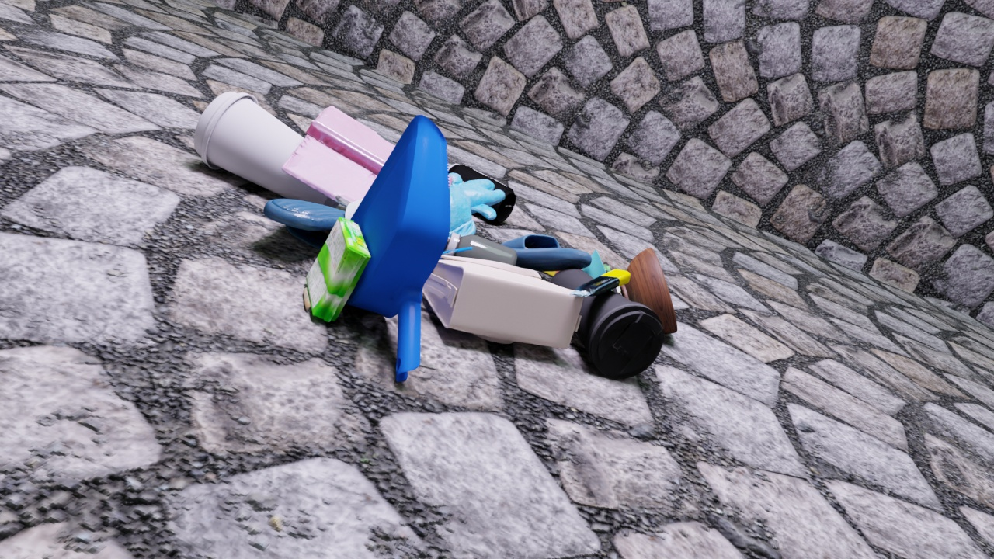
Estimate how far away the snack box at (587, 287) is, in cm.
129.4
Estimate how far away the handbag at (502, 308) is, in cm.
96.8
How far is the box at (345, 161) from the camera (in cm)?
109.4
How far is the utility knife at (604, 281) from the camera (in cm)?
95.5
